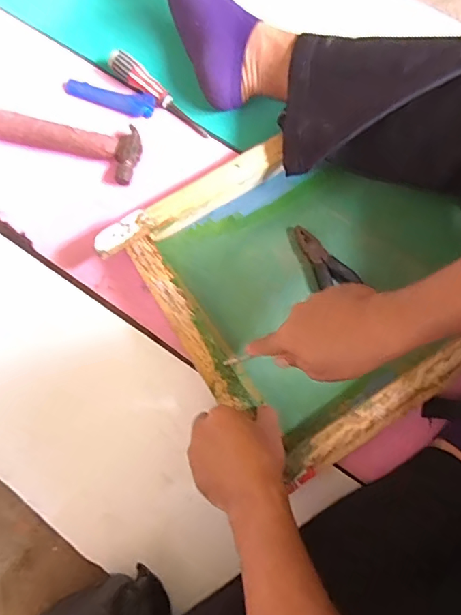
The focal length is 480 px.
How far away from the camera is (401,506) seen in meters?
0.489

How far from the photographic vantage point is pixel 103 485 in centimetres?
52.9

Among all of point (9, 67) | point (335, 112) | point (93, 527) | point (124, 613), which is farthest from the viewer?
point (9, 67)

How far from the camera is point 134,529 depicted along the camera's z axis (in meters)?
0.515

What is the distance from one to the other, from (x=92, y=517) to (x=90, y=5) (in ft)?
2.320

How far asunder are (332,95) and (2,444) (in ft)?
1.860

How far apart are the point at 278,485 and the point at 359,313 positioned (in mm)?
171

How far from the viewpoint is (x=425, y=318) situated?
381 millimetres

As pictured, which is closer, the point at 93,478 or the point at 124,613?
the point at 124,613

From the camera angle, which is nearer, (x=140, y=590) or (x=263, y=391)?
(x=140, y=590)

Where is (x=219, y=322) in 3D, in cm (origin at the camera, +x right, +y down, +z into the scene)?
(-1.4, 1.9, 58.0)

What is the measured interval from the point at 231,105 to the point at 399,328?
1.367 feet

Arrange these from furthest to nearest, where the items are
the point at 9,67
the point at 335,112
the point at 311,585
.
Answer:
1. the point at 9,67
2. the point at 335,112
3. the point at 311,585

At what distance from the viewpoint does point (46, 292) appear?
0.600 metres

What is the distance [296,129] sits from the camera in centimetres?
59.3

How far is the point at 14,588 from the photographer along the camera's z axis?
0.523 meters

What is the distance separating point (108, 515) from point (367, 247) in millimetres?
456

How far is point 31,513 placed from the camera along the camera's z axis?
54.5 cm

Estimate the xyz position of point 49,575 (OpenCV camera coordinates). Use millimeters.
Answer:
(-200, 296, 525)

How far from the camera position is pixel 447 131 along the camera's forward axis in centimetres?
50.7

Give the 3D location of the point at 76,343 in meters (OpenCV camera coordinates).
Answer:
(-0.189, 0.045, 0.582)

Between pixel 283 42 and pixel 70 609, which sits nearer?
pixel 70 609

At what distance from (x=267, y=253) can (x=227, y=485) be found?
0.297m
